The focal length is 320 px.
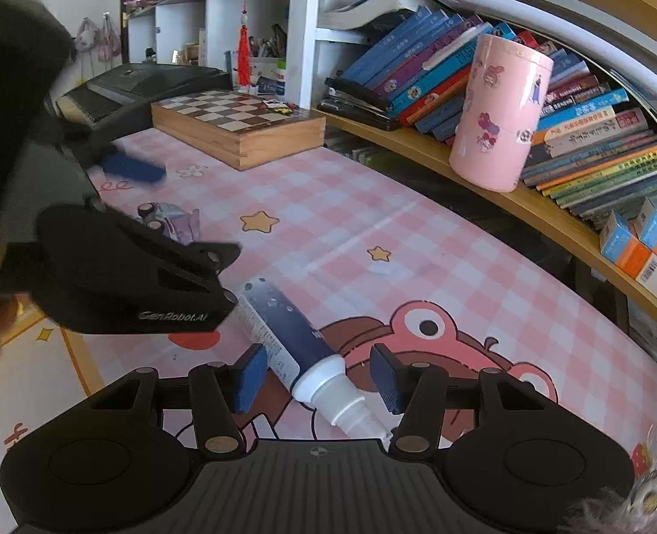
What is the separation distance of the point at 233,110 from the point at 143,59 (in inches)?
45.91

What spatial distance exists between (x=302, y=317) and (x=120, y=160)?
0.469 feet

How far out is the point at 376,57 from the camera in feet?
1.317

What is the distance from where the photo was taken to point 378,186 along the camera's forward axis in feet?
1.169

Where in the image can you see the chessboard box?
[242, 123]

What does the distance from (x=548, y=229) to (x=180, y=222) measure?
0.346 meters

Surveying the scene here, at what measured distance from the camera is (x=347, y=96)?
0.431 metres

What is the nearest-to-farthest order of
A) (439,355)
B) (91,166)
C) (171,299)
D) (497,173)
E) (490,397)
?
(490,397), (171,299), (91,166), (439,355), (497,173)

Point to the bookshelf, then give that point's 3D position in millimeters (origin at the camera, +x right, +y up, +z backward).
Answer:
[524, 202], at (216, 72, -305)

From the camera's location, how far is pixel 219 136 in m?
0.349

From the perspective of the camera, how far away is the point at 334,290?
22.9 centimetres

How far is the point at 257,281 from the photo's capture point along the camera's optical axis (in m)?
0.183

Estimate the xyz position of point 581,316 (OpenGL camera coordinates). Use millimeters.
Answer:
(241, -45, -236)

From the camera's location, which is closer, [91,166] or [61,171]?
[61,171]

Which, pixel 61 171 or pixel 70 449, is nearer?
pixel 70 449

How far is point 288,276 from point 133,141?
1.310 feet

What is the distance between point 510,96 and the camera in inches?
9.49

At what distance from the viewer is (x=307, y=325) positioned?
166 millimetres

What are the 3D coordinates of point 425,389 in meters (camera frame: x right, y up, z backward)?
(0.025, -0.031, -0.077)
